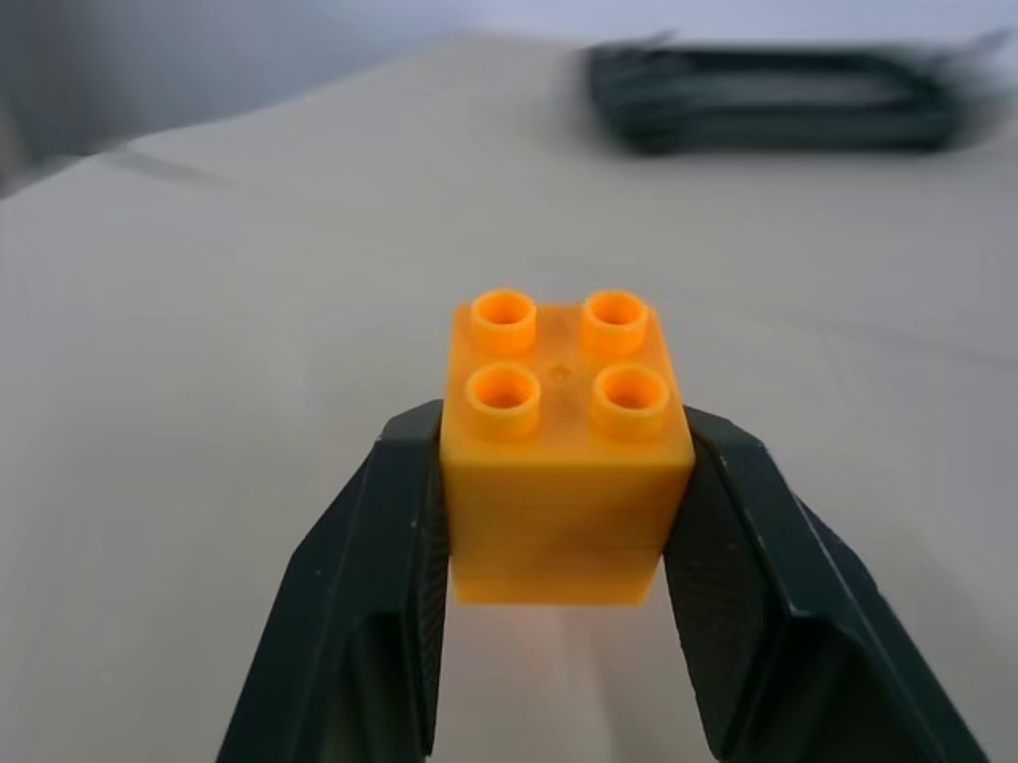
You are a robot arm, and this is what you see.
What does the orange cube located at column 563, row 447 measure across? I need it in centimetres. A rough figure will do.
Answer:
3 cm wide.
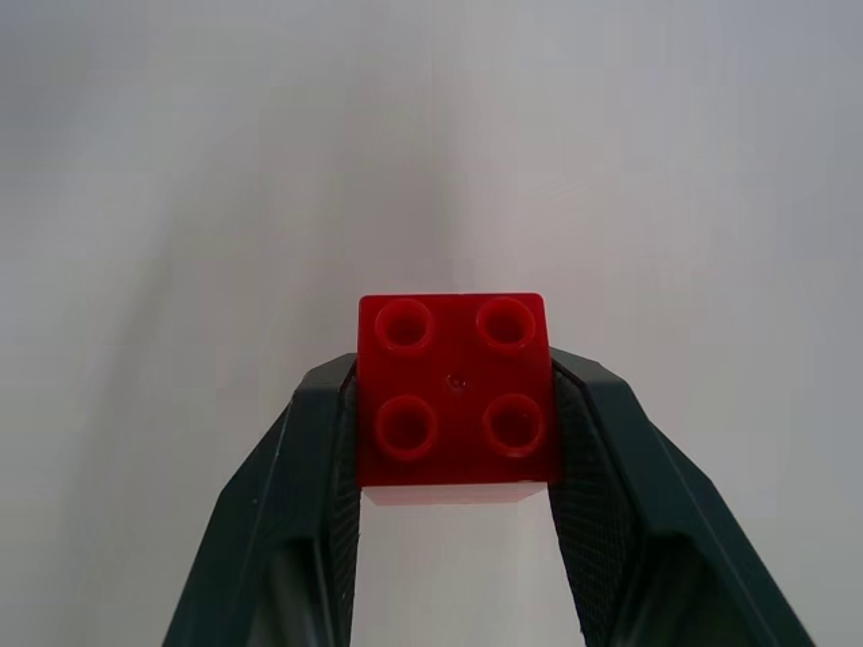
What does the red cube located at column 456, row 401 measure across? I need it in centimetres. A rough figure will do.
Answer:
3 cm wide.
